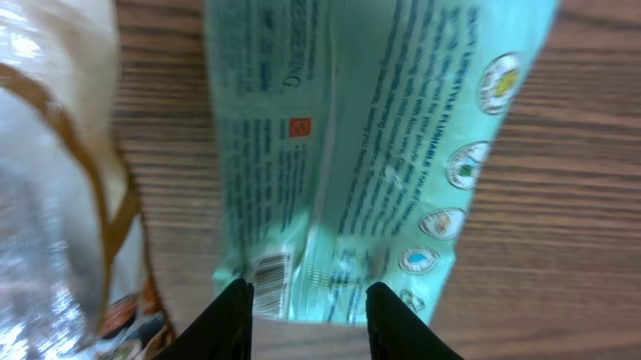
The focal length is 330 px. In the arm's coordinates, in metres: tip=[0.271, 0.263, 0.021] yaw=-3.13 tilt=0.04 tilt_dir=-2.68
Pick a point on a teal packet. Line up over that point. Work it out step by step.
Teal packet: at (371, 150)
Where the gripper would land: (315, 249)
Offset right in the image: about 0.017 m
Offset up in the image: about 0.037 m
Image right, in the arm's axes = (cos(yaw), sin(yaw)) = (cos(-3.13), sin(-3.13)) = (-1.000, -0.012)
Image up, in the arm's axes = (-sin(yaw), cos(yaw)) = (0.012, -1.000)
Move = offset right * image right + offset up * image up = 0.017 * (-1.000, -0.012) + 0.037 * (0.012, -1.000) = (-0.017, -0.037) m
Goal = tip + move = (0.271, 0.263) + (-0.017, -0.037) = (0.254, 0.226) m
Length of the move = sqrt((-0.017)^2 + (-0.037)^2) = 0.041 m
Lined up before the move (within 0.02 m)? 0.041 >= 0.02, so no
